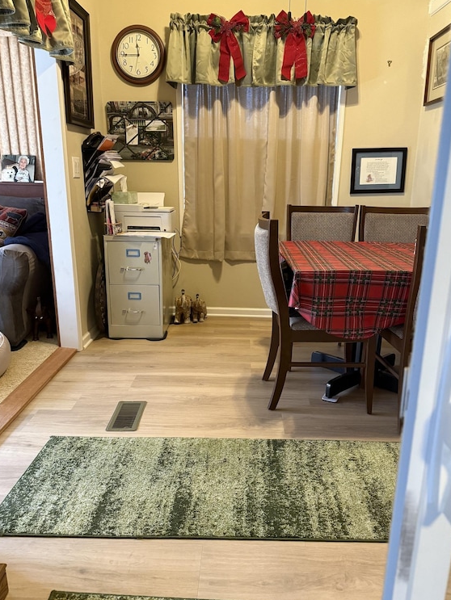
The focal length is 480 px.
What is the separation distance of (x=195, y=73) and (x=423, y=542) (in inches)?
144

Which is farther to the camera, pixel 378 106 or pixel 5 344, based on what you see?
pixel 378 106

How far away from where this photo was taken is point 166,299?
3.66 meters

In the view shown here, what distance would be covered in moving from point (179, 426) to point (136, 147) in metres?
2.40

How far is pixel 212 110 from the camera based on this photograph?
3733mm

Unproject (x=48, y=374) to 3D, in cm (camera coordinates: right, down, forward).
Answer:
(-106, 44, 288)

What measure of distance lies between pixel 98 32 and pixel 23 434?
2973 mm

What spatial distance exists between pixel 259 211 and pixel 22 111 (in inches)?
96.3

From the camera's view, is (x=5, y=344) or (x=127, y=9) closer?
(x=5, y=344)

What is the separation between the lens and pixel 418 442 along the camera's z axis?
443 millimetres

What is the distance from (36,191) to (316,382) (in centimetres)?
289

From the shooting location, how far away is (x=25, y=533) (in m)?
1.67

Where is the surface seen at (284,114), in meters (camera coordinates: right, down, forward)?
(0.45, -1.43, 3.73)

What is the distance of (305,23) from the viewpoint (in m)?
3.44

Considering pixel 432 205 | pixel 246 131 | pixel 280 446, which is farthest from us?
pixel 246 131

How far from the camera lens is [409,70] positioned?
11.9 feet

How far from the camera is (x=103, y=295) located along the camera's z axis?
11.7 feet

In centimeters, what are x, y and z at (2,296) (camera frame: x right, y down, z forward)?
(-147, -2, 321)

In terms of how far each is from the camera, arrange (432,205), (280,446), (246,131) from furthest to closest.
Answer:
(246,131)
(280,446)
(432,205)

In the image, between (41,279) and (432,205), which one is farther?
(41,279)

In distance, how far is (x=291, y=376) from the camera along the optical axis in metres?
2.98

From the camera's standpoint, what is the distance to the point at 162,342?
3.52 metres

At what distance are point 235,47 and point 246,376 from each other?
2358mm
